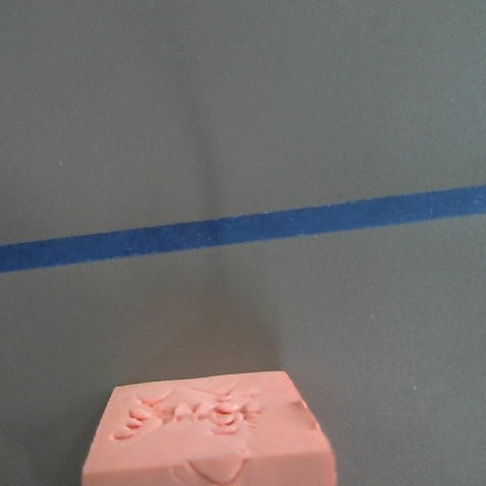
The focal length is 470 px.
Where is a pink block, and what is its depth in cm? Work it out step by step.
Position in the image: (243, 429)
Edge pixels: (98, 428), (319, 428)
Span in the image = 319 - 98 = 221 px
Real span ≈ 6.0 cm
Distance = focal length · real span / span in the image = 470 · 6.0 / 221 = 12.8 cm
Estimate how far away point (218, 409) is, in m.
0.138
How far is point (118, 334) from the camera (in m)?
0.168
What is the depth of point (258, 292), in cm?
16.7
